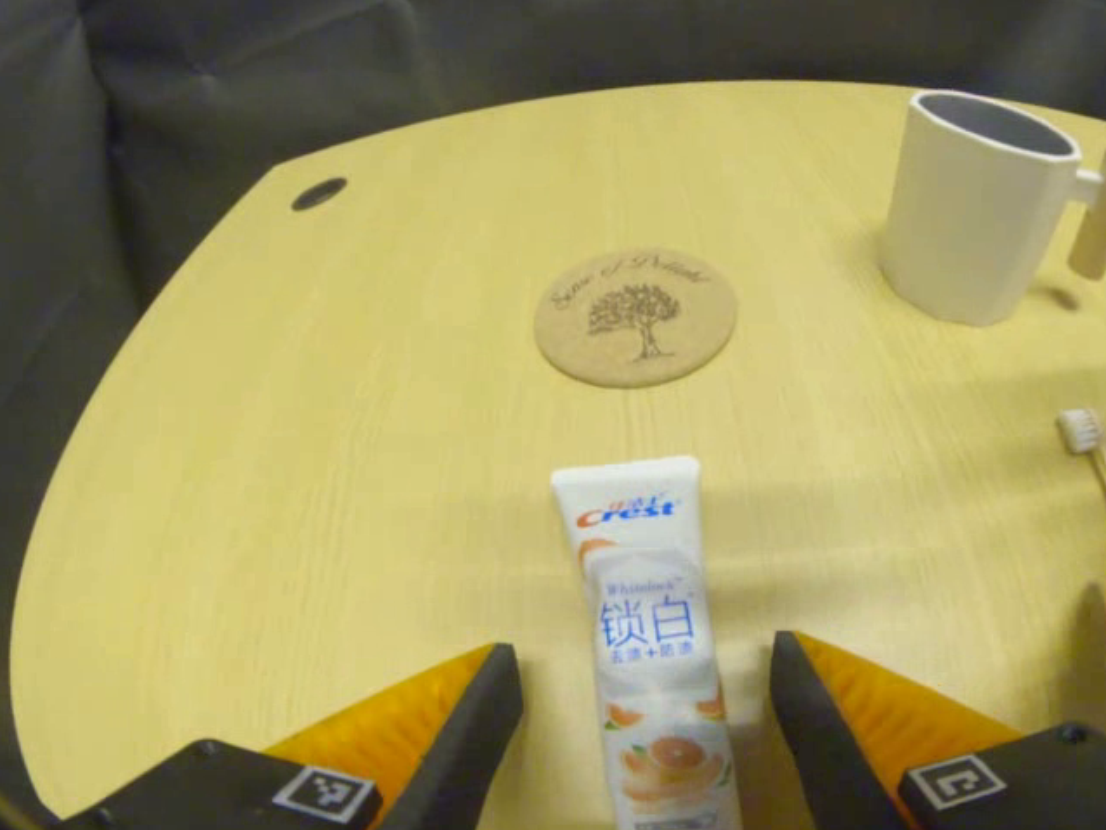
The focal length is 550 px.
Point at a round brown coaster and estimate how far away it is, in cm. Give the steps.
Location: (637, 311)
Edge pixels: (536, 317), (735, 317)
Size in the image = 735 - 536 = 199 px
True size ~ 9.1 cm
Depth = focal length * true size / size in the image = 550 * 9.1 / 199 = 25.2 cm
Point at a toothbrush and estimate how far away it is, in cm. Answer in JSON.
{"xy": [1075, 423], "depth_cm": 17.7}
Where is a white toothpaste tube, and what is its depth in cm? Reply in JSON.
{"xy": [628, 505], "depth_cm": 17.2}
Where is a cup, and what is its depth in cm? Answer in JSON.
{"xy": [990, 175], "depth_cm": 16.4}
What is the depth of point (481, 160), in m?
0.403
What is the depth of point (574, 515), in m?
0.172
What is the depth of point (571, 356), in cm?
23.3
